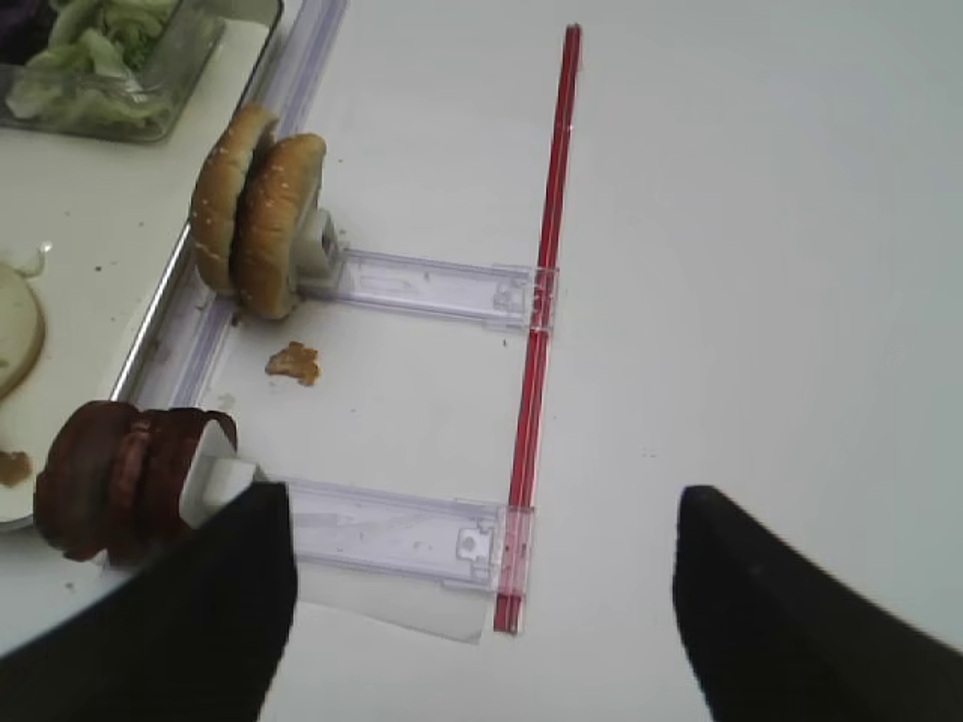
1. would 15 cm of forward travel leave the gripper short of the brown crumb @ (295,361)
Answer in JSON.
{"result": true}
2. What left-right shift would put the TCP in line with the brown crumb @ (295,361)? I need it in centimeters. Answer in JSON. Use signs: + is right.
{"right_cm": -9.3}
